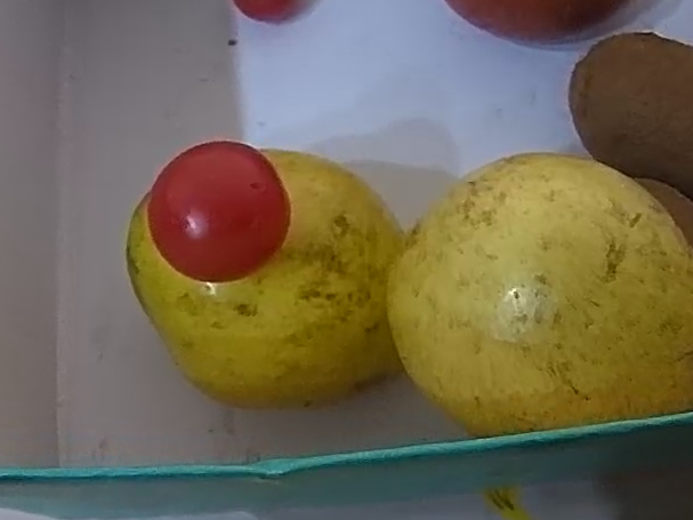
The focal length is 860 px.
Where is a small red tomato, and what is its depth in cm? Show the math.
Location: (216, 199)
Edges: (153, 240), (282, 183)
Span in pixels = sqrt((282 - 153)^2 + (240 - 183)^2) = 141 px
Physical span: about 2.7 cm
Depth = focal length * physical span / span in pixels = 860 * 2.7 / 141 = 16.5 cm
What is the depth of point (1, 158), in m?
0.21
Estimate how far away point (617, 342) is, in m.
0.14
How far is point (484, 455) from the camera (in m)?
0.12
